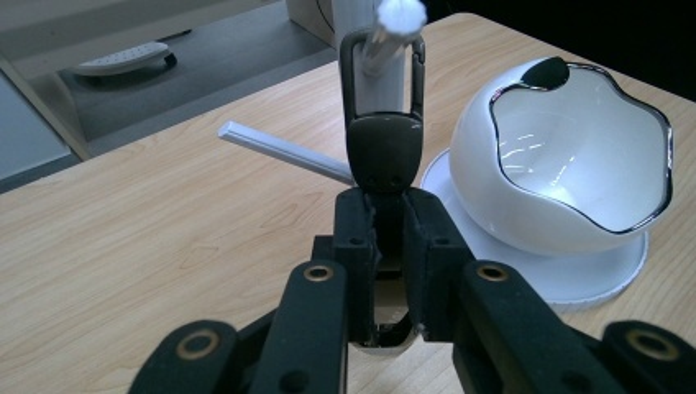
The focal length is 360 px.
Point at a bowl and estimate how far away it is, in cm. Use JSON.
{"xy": [562, 145], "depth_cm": 27.3}
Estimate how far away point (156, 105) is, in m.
1.50
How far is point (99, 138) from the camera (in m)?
1.38
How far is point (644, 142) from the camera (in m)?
0.23
